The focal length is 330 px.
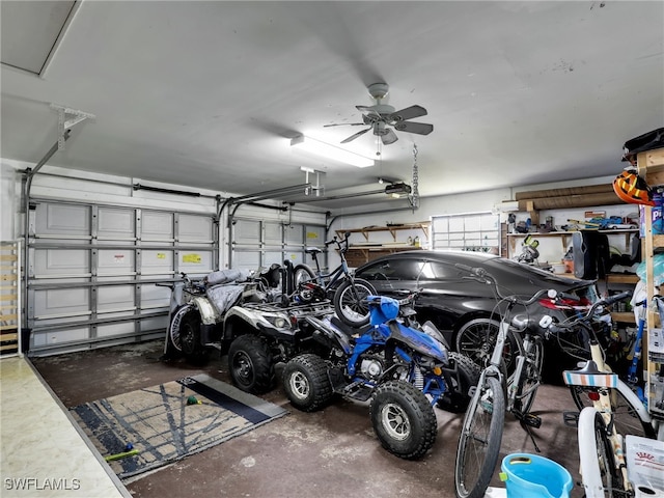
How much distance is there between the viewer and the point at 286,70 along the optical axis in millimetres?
2359

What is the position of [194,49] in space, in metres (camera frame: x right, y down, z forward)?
(-0.87, -1.26, 2.12)

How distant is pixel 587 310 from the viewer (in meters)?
2.30

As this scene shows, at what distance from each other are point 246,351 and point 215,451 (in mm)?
1132

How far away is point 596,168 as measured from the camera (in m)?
5.14

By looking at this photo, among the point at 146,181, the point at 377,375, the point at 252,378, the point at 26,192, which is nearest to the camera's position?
the point at 377,375

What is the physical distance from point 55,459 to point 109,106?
2700mm

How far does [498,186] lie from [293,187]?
12.9ft

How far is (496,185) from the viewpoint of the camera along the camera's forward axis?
249 inches

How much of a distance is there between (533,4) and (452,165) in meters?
3.31

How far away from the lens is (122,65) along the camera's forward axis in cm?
230

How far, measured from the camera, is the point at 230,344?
3.85m

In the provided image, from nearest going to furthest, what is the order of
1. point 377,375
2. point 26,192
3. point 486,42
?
point 486,42 < point 377,375 < point 26,192

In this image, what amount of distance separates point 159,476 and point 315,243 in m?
7.31

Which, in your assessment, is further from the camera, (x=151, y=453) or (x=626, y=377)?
(x=626, y=377)

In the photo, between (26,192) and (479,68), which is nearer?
(479,68)

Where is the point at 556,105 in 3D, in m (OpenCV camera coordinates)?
(1.97, -1.26, 2.94)

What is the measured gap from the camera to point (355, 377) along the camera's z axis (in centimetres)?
298

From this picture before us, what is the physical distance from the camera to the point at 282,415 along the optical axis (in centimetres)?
299

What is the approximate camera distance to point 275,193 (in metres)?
6.19

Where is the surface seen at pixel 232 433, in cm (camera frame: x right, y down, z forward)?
(-79, 147, 267)

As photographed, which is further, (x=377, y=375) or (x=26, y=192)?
(x=26, y=192)

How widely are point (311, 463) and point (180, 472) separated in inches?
34.0
